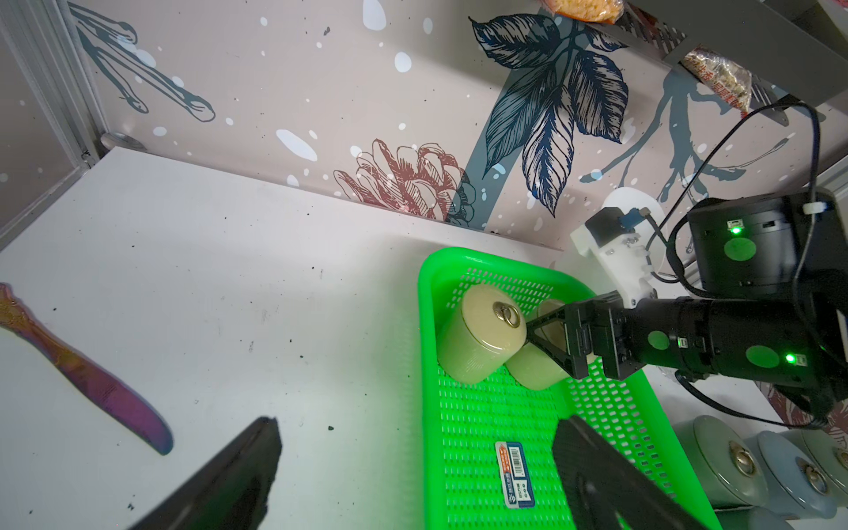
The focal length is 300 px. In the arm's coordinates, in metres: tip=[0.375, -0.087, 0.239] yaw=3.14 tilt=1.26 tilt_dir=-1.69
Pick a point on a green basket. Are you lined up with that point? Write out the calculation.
Green basket: at (478, 414)
Spot straight below the gripper: (329, 513)
Offset right in the picture ≈ 0.145 m
Offset up in the picture ≈ 0.083 m
Picture right, in the arm's axes = (cos(yaw), sin(yaw)) = (cos(3.14), sin(3.14)) = (-1.000, 0.002)
Picture up, in the arm's axes = (-sin(yaw), cos(yaw)) = (-0.002, -1.000)
Move = offset right · picture right + offset up · picture up = 0.145 · (-1.000, 0.002) + 0.083 · (-0.002, -1.000) = (-0.145, -0.083) m
Goal = tip + move = (0.375, -0.087) + (-0.145, -0.083) = (0.230, -0.170) m
Length of the move = √((-0.145)² + (-0.083)²) = 0.167 m
Lined up (within 0.02 m)? 0.167 ≥ 0.02, so no
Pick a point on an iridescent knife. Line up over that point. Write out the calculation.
Iridescent knife: at (98, 385)
Spot straight below the gripper: (329, 513)
Offset right in the picture ≈ -0.205 m
Offset up in the picture ≈ 0.073 m
Picture right, in the arm's axes = (cos(yaw), sin(yaw)) = (cos(3.14), sin(3.14)) = (-1.000, 0.002)
Picture up, in the arm's axes = (-sin(yaw), cos(yaw)) = (-0.002, -1.000)
Move = offset right · picture right + offset up · picture up = -0.205 · (-1.000, 0.002) + 0.073 · (-0.002, -1.000) = (0.205, -0.073) m
Goal = tip + move = (0.375, -0.087) + (0.205, -0.073) = (0.580, -0.160) m
Length of the move = √(0.205² + (-0.073)²) = 0.218 m
Lined up to begin with (within 0.02 m)? 0.218 ≥ 0.02, so no
